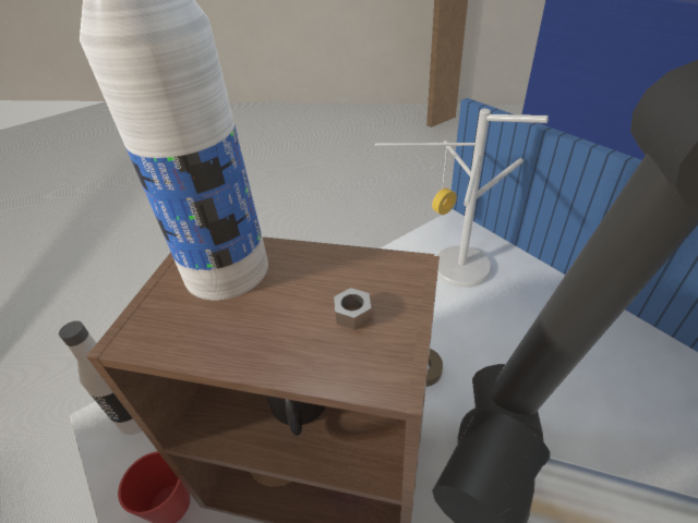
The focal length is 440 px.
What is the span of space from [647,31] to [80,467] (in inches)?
102.49

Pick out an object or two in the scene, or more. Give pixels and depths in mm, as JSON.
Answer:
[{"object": "nut", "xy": [350, 301], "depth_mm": 408}, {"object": "cup", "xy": [153, 489], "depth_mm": 627}]

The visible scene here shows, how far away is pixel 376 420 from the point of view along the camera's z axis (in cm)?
51.0

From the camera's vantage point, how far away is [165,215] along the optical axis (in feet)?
1.206

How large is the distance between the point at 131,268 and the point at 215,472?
2.032 meters

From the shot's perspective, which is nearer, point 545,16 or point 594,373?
point 594,373

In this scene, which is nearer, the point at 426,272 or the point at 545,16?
the point at 426,272

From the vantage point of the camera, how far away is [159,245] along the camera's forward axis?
2521 mm

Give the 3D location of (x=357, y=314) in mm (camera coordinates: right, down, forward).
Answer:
(7, 46, 383)

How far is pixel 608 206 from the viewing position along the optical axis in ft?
2.570

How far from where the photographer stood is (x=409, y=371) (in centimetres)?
35.6

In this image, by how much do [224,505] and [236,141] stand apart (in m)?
0.514

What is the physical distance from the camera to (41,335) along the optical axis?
2059 millimetres

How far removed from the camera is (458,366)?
2.534ft

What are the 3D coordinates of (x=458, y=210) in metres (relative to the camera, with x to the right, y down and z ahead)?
(0.279, -0.129, 1.112)

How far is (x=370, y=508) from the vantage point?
23.56 inches

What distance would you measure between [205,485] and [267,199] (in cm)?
234.3

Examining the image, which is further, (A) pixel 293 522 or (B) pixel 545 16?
(B) pixel 545 16
